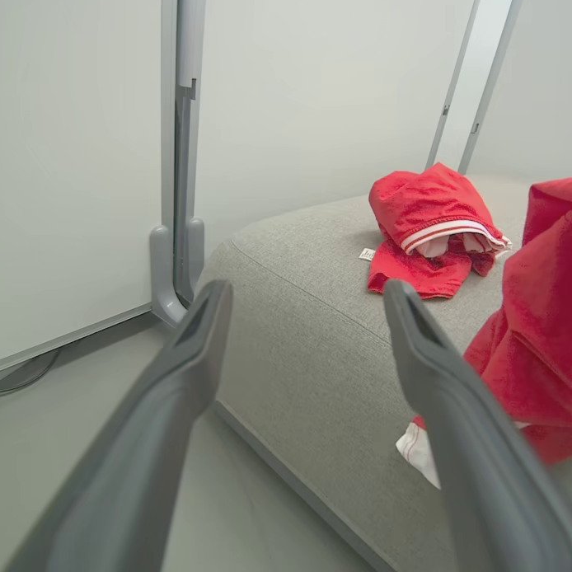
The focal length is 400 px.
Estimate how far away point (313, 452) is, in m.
0.446
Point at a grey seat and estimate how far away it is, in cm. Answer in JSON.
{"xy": [311, 401], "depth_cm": 43.0}
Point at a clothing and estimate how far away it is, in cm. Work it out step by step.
Pixel: (443, 241)
Edge pixels: (381, 230), (500, 232)
Span in pixels = √((500 - 381)² + (232 - 230)²) = 119 px
Real span ≈ 13.3 cm
Depth = focal length × real span / span in pixels = 400 × 13.3 / 119 = 44.7 cm
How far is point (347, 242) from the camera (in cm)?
52.0
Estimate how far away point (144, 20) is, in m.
0.581
